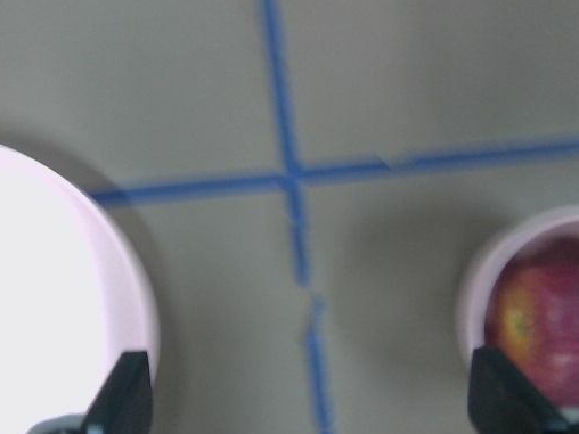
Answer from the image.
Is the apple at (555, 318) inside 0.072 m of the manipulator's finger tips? nope
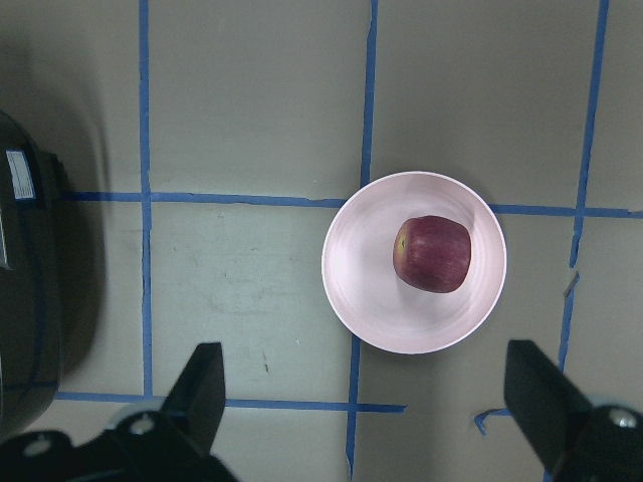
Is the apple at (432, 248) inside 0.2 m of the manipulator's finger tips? nope
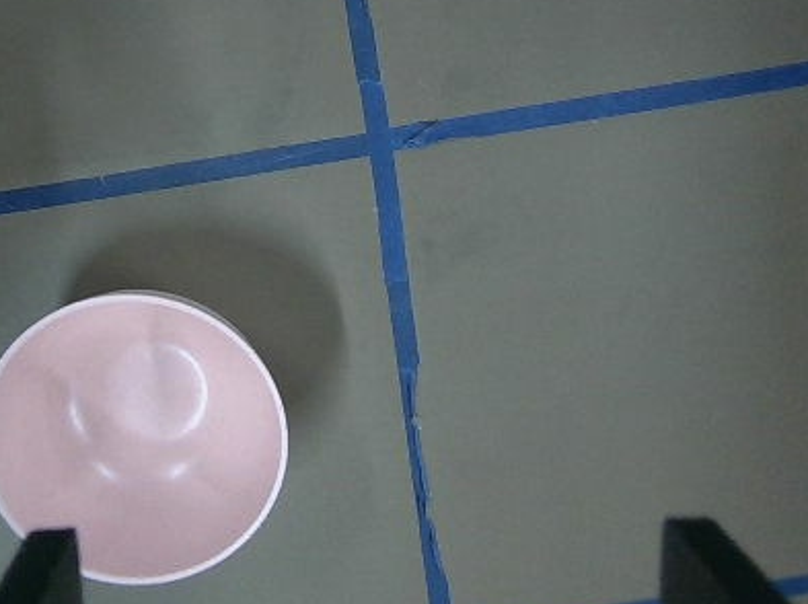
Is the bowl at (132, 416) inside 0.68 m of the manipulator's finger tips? yep
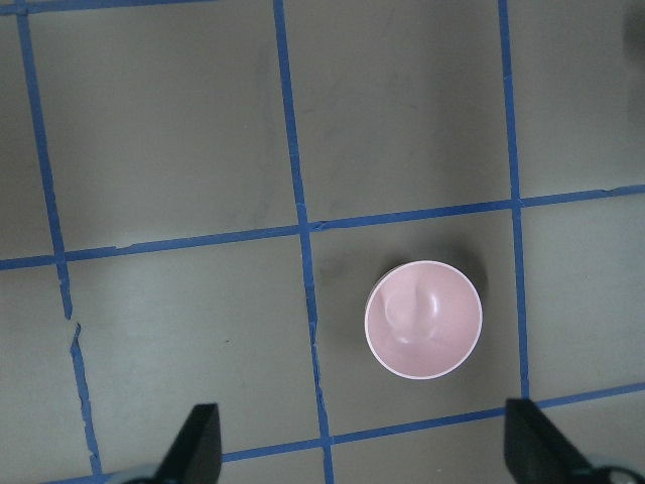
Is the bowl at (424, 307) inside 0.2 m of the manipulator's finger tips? nope
